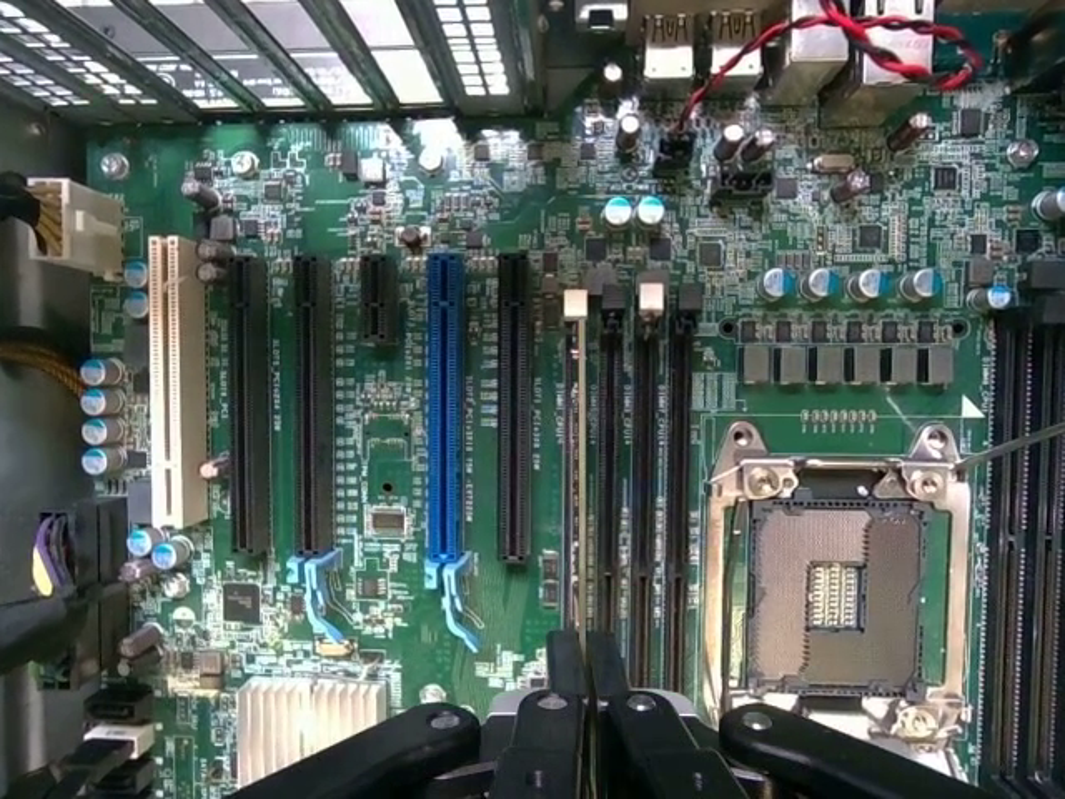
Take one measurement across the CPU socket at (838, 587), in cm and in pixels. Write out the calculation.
Real size ≈ 7.8 cm
Edges: (702, 584), (969, 590)
Size in the image = sqrt((969 - 702)^2 + (590 - 584)^2) = 267 px
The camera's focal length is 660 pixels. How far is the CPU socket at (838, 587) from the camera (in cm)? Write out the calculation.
Distance = focal length * real size / size in the image = 660 * 7.8 / 267 = 19.3 cm
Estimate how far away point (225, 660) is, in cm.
20.8
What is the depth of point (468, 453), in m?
0.200
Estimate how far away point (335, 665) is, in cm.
20.6
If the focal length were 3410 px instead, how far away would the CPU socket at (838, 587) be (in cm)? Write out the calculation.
Distance = focal length * real size / size in the image = 3410 * 7.8 / 267 = 99.6 cm
